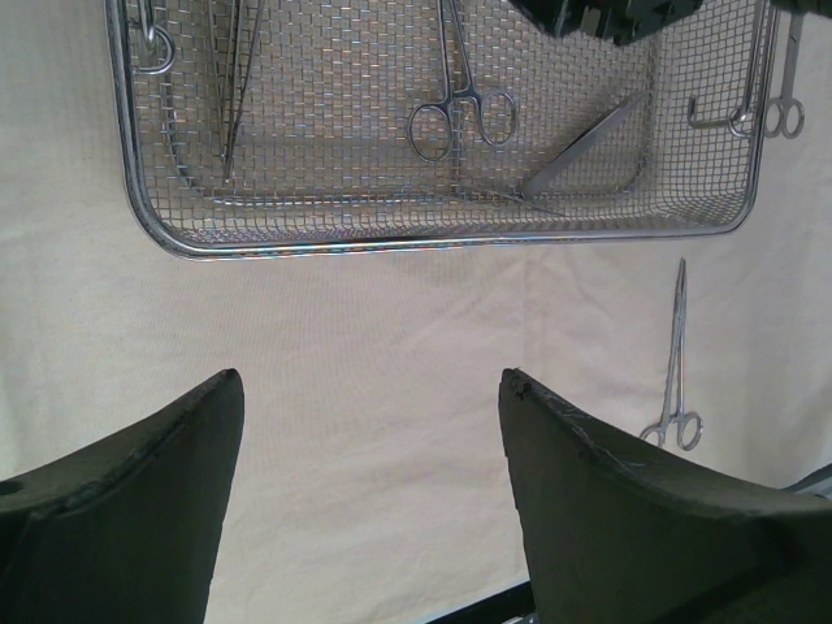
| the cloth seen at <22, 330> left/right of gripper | left |
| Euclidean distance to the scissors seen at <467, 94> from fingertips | 8.7 inches |
